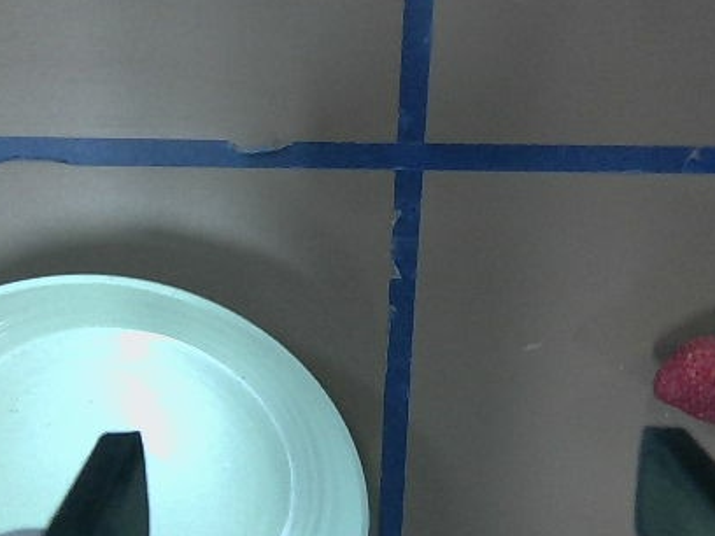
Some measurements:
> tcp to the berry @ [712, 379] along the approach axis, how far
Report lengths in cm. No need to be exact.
13cm
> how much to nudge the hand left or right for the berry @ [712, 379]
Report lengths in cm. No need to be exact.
Right: 12cm
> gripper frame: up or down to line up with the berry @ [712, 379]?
Down
